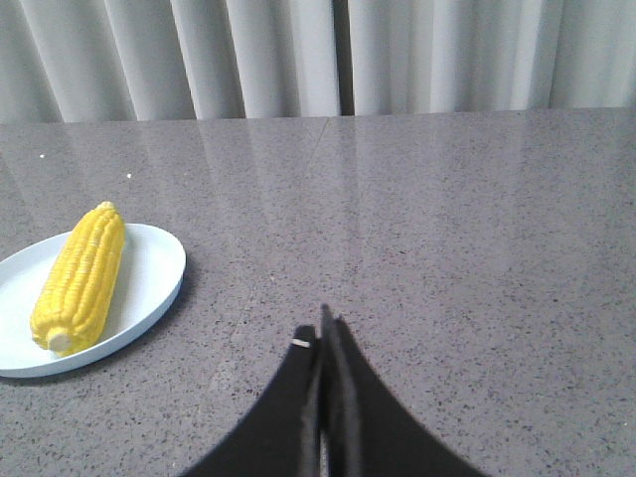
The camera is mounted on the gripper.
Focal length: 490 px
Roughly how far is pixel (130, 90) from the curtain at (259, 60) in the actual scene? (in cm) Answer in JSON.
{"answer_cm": 22.1}
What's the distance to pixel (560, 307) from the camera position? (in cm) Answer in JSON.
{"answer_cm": 36.0}
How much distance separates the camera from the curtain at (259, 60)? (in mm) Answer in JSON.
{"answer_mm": 747}
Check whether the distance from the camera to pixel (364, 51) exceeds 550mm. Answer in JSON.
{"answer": true}
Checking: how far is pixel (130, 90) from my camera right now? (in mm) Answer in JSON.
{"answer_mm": 794}
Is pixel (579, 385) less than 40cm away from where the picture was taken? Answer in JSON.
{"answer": true}
